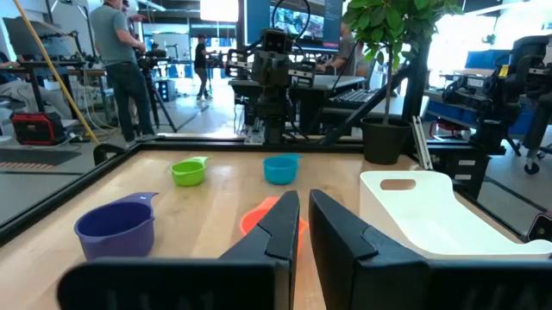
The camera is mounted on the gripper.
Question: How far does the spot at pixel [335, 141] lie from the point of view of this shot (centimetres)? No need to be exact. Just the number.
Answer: 76

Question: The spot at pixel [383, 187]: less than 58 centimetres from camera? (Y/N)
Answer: Y

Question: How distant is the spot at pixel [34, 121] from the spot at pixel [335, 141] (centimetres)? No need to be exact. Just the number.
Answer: 394

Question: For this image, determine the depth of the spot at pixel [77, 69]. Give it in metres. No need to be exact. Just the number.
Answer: 3.76

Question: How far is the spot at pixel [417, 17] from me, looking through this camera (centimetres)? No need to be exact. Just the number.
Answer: 52

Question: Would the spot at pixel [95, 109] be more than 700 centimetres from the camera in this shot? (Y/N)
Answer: N

